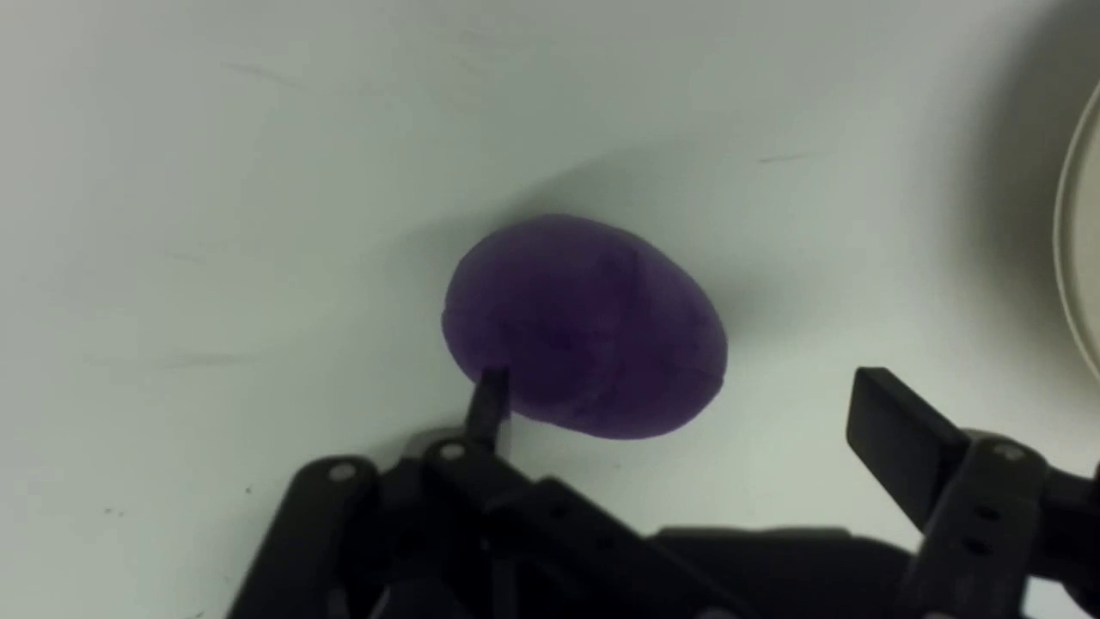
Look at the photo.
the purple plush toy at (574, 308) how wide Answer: 5.7 centimetres
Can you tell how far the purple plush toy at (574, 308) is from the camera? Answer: 16.0 centimetres
